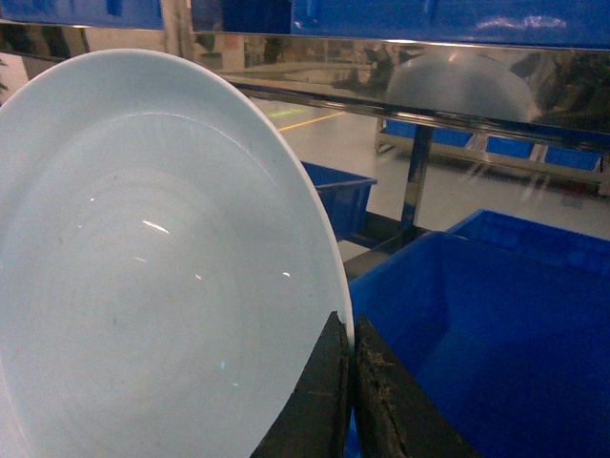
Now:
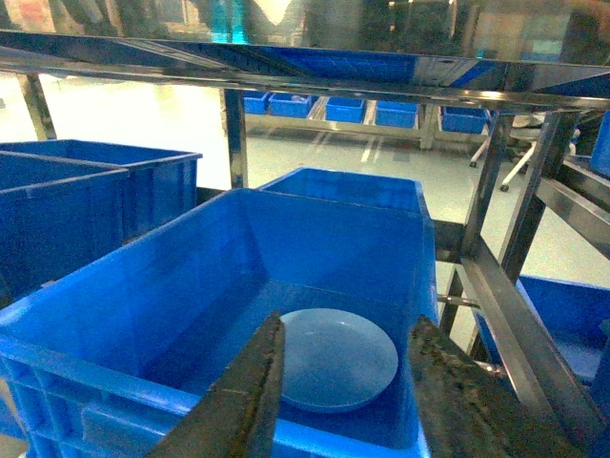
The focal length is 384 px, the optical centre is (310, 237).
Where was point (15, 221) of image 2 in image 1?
hidden
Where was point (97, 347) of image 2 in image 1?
hidden
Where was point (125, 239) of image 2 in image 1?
hidden
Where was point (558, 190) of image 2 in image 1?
out of view
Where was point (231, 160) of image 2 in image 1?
[406, 190]
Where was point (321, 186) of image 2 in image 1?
[500, 232]
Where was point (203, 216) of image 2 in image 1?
[410, 257]
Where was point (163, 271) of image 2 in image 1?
[374, 308]
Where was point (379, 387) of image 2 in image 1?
out of view
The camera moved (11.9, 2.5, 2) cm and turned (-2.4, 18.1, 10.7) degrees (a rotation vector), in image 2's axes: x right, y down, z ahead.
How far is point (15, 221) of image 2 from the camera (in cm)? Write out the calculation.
Same point in image 1: hidden, so can't triangulate
Depth by eye ≈ 56.7 cm
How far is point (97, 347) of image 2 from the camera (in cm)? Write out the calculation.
Same point in image 1: hidden, so can't triangulate
Depth by eye ≈ 37.6 cm
